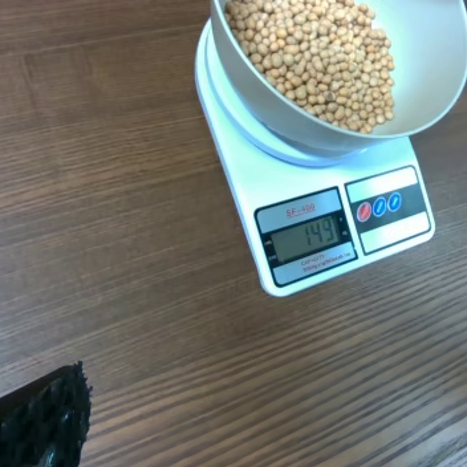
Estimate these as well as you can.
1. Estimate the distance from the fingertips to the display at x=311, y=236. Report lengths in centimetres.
21.0 cm
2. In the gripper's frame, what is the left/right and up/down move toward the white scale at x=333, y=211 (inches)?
right: 1.0 in and down: 1.8 in
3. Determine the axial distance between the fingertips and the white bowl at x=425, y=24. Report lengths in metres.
0.264 m
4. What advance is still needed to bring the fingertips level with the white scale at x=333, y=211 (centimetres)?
21.7 cm
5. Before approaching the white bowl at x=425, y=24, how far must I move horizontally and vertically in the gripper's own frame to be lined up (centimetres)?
right: 8.8 cm and up: 7.6 cm
